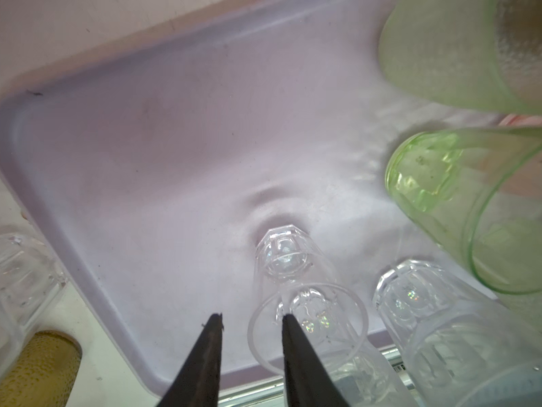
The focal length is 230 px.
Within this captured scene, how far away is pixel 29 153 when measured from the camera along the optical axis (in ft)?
0.435

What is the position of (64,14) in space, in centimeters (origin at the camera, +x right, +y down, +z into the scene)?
(-11.4, -9.7, 11.4)

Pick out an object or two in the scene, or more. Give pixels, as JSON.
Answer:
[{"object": "clear glass", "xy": [284, 253]}, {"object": "close pale green glass", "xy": [435, 53]}]

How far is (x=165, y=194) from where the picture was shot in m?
0.155

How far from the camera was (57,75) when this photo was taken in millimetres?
123

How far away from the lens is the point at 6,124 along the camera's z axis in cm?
12.3

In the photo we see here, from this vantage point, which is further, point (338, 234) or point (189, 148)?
point (338, 234)

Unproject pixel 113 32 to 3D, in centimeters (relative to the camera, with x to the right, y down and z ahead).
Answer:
(-9.0, -9.1, 12.1)

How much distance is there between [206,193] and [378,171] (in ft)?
0.410

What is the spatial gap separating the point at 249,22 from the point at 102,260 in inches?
7.31

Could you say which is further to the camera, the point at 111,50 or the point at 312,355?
the point at 111,50

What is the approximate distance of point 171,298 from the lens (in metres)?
0.187

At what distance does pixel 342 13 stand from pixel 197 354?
171mm

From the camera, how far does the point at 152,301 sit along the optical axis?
0.185 metres

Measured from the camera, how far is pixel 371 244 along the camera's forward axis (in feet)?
0.636

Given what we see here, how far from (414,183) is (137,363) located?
0.263m

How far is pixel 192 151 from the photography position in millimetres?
148

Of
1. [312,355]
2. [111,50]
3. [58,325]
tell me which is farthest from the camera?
[58,325]
